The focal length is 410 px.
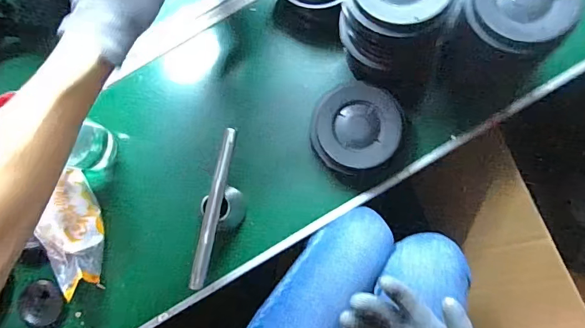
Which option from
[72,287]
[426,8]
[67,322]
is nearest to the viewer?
[426,8]

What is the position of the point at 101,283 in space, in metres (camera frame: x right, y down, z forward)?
(-0.262, 0.165, 0.559)

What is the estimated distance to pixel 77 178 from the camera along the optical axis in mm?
558

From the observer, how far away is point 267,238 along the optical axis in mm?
580

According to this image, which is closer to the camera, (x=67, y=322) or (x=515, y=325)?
(x=67, y=322)

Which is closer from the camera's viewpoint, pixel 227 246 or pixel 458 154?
pixel 227 246

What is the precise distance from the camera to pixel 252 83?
0.60m

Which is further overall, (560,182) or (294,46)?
(560,182)

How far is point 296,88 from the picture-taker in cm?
59.4

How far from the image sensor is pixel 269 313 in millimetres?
522

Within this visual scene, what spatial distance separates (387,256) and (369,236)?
0.104ft

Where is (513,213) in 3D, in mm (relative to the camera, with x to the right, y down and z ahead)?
(338, 76, 622)

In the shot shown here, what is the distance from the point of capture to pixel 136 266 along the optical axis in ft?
1.88

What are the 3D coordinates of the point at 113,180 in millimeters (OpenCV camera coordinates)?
(-254, 23, 577)

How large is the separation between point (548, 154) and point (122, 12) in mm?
859

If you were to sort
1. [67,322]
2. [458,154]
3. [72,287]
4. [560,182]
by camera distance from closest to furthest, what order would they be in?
[72,287] < [67,322] < [458,154] < [560,182]

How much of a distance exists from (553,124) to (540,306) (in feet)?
1.27

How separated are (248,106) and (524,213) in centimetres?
44.0

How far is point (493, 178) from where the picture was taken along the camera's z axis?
24.85 inches

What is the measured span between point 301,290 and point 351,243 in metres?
0.09

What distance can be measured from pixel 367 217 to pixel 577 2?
336mm

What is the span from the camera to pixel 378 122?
0.53 meters

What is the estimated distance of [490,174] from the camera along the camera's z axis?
0.63 m
